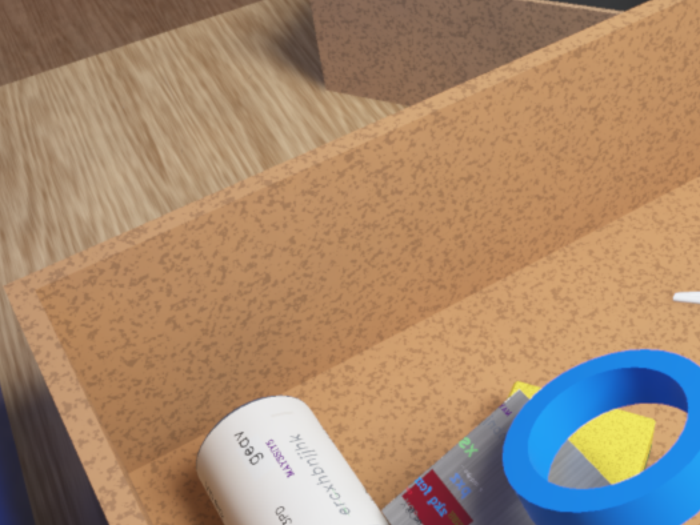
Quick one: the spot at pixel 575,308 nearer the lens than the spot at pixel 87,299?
No

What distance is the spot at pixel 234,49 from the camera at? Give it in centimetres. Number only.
97.4

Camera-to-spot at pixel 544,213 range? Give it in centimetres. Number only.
69.1

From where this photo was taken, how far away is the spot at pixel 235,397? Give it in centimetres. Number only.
64.3

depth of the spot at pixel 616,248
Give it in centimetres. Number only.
71.7

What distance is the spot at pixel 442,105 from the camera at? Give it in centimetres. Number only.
58.5

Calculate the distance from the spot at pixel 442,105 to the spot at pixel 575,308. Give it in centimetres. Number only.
18.6

